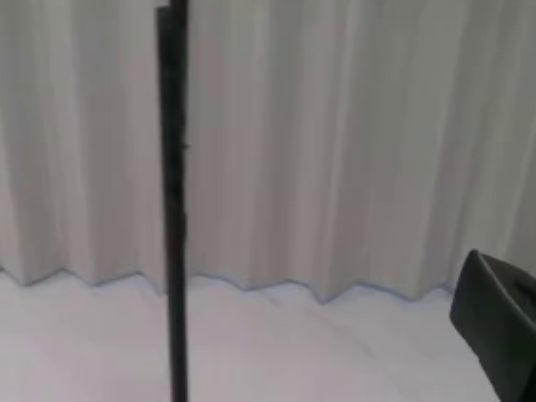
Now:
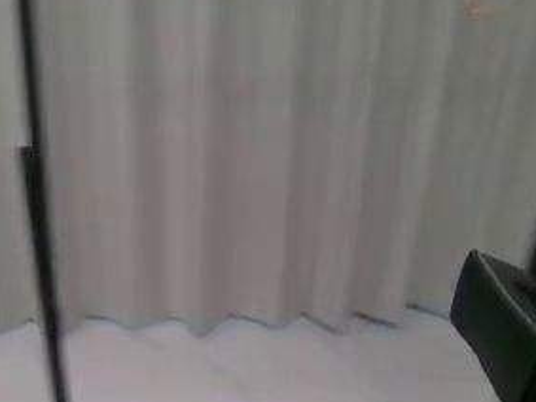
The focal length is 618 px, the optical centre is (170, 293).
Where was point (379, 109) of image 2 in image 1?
out of view
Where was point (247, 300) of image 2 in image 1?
[377, 259]
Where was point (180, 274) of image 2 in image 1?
[305, 223]
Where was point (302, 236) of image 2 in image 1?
[450, 187]
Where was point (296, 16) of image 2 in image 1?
out of view
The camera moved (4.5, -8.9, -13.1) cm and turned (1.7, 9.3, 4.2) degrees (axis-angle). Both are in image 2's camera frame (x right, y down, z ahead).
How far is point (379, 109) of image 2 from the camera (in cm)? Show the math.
Same point in image 1: out of view, so can't triangulate
Estimated depth: about 148.0 cm
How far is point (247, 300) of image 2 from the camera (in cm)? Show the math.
Same point in image 1: (377, 259)
Lens distortion: small
With the camera's turn undone = (377, 259) rotated by (-1.7, -9.3, -4.2) degrees = (268, 267)
Disparity in y = 267 - 300 = -33 px
Pixels from centre = 267 - 293 = -26 px
Depth = (focal length * move down - pixels from centre * move ahead) / disparity = (618 * (-8.9) - (-26) * (-13.1)) / (-33) = (-5500.2 - 340.6) / (-33) = -5840.8 / (-33) = 177.0 cm
